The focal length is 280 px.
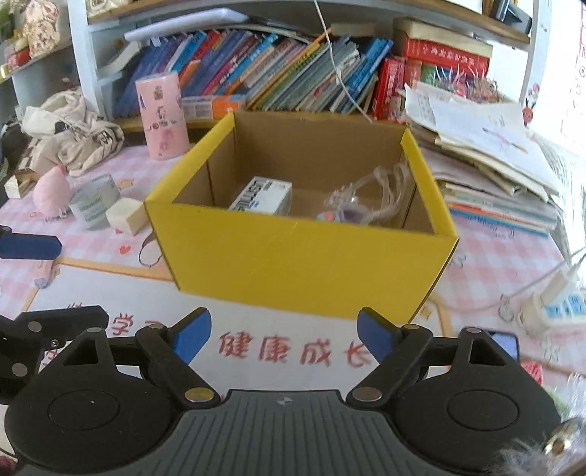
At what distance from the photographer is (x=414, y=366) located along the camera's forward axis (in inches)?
2.70

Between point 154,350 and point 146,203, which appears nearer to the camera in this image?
point 154,350

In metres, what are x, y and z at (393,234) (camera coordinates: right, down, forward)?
(0.068, -0.002, 0.185)

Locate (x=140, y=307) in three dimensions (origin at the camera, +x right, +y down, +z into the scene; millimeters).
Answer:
(-161, 73, 265)

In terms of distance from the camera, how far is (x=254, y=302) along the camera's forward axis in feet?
0.883

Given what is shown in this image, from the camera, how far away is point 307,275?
0.227 m

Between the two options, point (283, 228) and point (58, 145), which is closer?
point (283, 228)

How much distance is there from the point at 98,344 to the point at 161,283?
23.9 cm

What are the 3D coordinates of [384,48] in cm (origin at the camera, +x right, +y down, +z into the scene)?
(18.6, -38.0, 45.9)

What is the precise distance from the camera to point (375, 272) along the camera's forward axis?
214mm

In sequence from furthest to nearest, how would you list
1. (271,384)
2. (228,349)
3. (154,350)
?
(228,349), (271,384), (154,350)

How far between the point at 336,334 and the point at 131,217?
290 millimetres

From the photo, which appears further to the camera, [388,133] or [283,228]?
[388,133]

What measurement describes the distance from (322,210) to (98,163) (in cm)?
49.2

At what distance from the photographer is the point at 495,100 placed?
437mm

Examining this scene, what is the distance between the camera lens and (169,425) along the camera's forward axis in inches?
1.70

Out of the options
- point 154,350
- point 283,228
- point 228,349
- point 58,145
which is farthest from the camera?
point 58,145

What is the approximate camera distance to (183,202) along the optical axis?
10.11 inches

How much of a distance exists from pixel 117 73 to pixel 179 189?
558mm

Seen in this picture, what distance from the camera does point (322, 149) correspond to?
37.2cm

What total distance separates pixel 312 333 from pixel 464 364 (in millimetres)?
203

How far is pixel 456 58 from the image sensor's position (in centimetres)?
44.8

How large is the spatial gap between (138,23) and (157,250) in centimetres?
74.4
